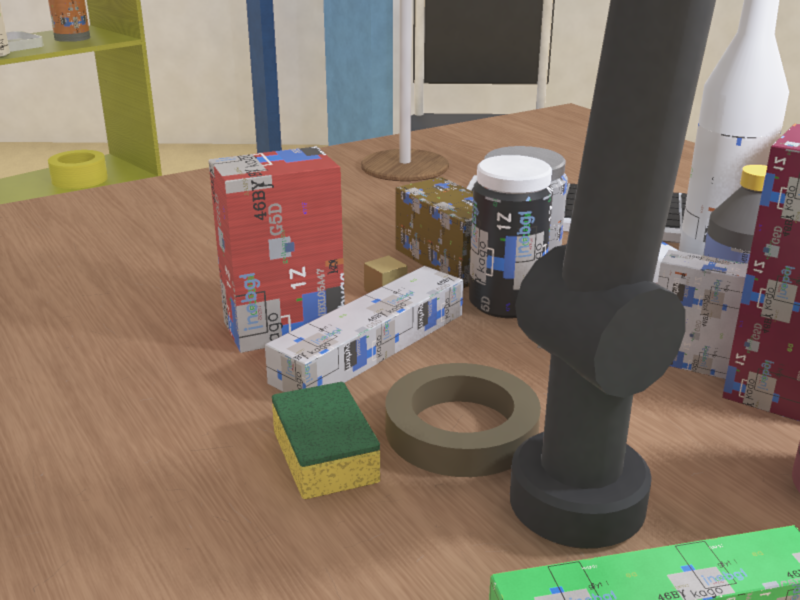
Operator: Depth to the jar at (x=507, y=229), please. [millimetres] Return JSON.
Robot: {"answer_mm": 787}
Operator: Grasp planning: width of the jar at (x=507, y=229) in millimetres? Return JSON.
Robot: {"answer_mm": 69}
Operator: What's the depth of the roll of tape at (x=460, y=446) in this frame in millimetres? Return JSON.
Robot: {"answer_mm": 614}
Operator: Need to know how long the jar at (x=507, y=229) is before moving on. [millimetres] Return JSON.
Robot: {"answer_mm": 148}
